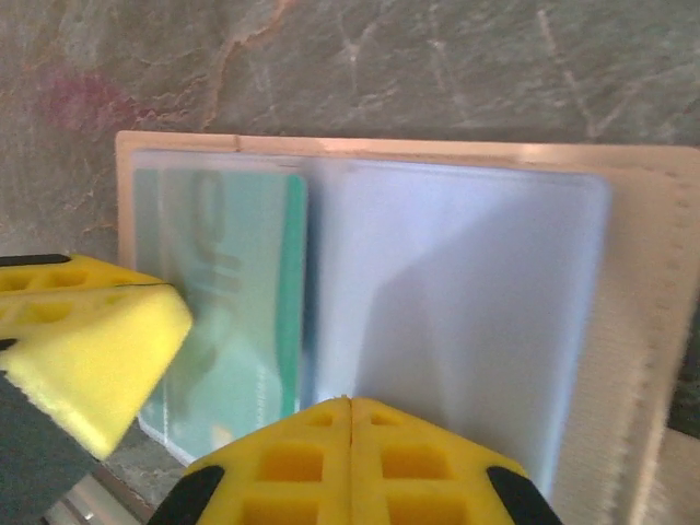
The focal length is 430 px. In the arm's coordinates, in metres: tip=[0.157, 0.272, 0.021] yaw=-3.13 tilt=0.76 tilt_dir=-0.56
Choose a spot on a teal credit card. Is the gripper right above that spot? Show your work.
Teal credit card: at (220, 232)
Going straight down, the gripper lands at: (374, 409)
Error right in the picture ≈ -0.041 m
Error up in the picture ≈ 0.040 m
Picture right, in the arm's axes = (cos(yaw), sin(yaw)) = (cos(-3.13), sin(-3.13)) = (-1.000, -0.012)
Picture up, in the arm's axes = (-sin(yaw), cos(yaw)) = (0.012, -1.000)
Move = error right · picture right + error up · picture up = -0.041 · (-1.000, -0.012) + 0.040 · (0.012, -1.000) = (0.041, -0.040) m
New position = tip + move = (0.157, 0.272) + (0.041, -0.040) = (0.198, 0.232) m
Distance to move = √(0.041² + (-0.040)²) = 0.057 m
Lined up (within 0.02 m)? 0.057 ≥ 0.02, so no
